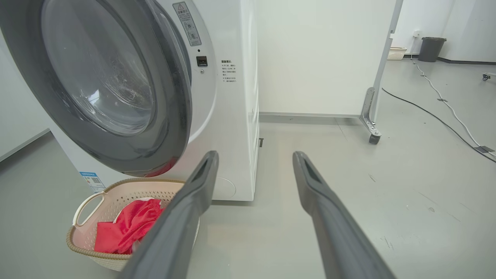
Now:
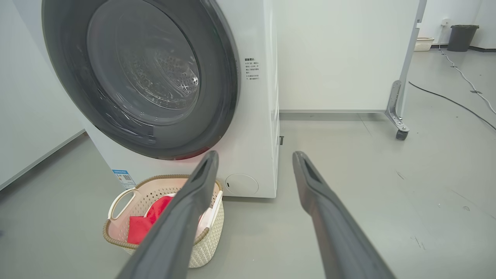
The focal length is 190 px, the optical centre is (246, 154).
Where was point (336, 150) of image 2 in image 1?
[313, 153]
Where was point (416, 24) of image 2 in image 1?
[389, 35]
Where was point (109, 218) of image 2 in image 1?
[74, 225]
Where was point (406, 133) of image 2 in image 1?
[378, 138]
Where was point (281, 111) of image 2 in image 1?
[261, 113]
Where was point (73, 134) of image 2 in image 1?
[39, 132]
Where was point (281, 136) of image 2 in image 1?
[261, 138]
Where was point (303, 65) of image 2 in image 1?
[283, 69]
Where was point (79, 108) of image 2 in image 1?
[41, 105]
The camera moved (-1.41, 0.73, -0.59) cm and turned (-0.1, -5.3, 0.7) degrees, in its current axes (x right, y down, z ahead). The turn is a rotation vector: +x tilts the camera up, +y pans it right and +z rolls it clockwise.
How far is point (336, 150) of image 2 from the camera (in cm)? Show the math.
In image 1: (313, 153)
Lens distortion: small
Corrected for the turn = (313, 153) rotated by (0.1, 5.3, -0.7) degrees = (333, 152)
Disparity in x = 333 − 336 = -3 px, too small to triangulate
Estimated depth ≈ 84.7 cm
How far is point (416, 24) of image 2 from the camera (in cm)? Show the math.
In image 1: (389, 35)
Lens distortion: too large to triangulate
Estimated depth ≈ 71.6 cm
